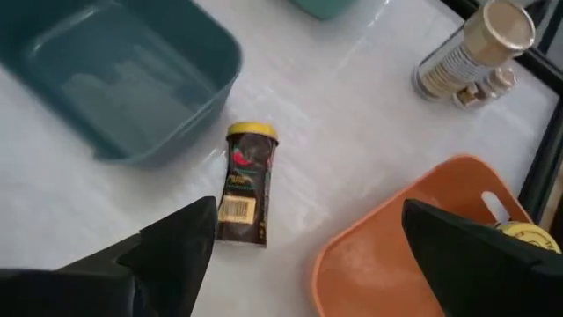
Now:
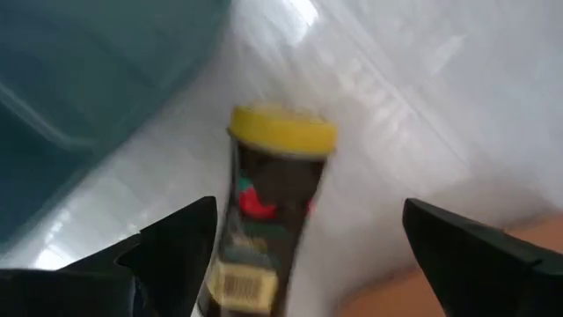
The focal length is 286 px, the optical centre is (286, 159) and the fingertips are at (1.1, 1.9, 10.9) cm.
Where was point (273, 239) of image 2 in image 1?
[252, 176]
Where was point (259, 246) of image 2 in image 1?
[245, 181]
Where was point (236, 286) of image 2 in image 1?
[233, 208]
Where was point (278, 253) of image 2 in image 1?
[255, 184]
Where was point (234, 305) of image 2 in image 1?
[233, 220]
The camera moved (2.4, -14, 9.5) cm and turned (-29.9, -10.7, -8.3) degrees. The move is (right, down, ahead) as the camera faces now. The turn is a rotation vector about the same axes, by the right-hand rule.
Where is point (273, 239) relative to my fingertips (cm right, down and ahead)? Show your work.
Same point in image 1: (252, 176)
Lens distortion: small
Corrected for the turn = (252, 176) rotated by (29.9, 10.7, 8.3) degrees = (315, 15)
Disparity in y = 15 - 239 = -224 px
Pixels from centre = 15 - 159 = -144 px
Depth = (focal length × move down - pixels from centre × move ahead) / disparity = (286 × (-14) - (-144) × 9.5) / (-224) = (-4004 - (-1368)) / (-224) = -2636 / (-224) = 11.8 cm
Right of the camera = (x - centre x) × depth / focal length = (273 - 286) × 11.8 / 286 = -0.5 cm
Down from the camera = (y - centre y) × depth / focal length = (239 - 159) × 11.8 / 286 = 3.3 cm
From the fingertips = (right, down, depth) - fingertips = (-0.5, 3.3, 11.8) - (1.1, 1.9, 10.9) = (-1.6, 1.4, 0.9) cm
Would the fingertips close on that exact spot? maybe
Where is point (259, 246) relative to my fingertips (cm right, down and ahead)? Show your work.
Same point in image 1: (245, 181)
Lens distortion: small
Corrected for the turn = (245, 181) rotated by (29.9, 10.7, 8.3) degrees = (307, 20)
Disparity in y = 20 - 246 = -226 px
Pixels from centre = 20 - 159 = -139 px
Depth = (focal length × move down - pixels from centre × move ahead) / disparity = (286 × (-14) - (-139) × 9.5) / (-226) = (-4004 - (-1320.5)) / (-226) = -2683.5 / (-226) = 11.9 cm
Right of the camera = (x - centre x) × depth / focal length = (259 - 286) × 11.9 / 286 = -1.1 cm
Down from the camera = (y - centre y) × depth / focal length = (246 - 159) × 11.9 / 286 = 3.6 cm
From the fingertips = (right, down, depth) - fingertips = (-1.1, 3.6, 11.9) - (1.1, 1.9, 10.9) = (-2.2, 1.7, 1.0) cm
Would the fingertips close on that exact spot? no
